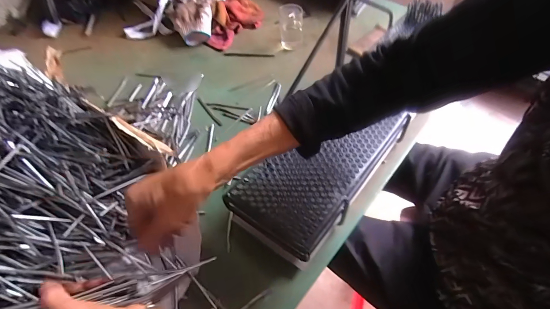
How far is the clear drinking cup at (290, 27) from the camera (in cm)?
69.6
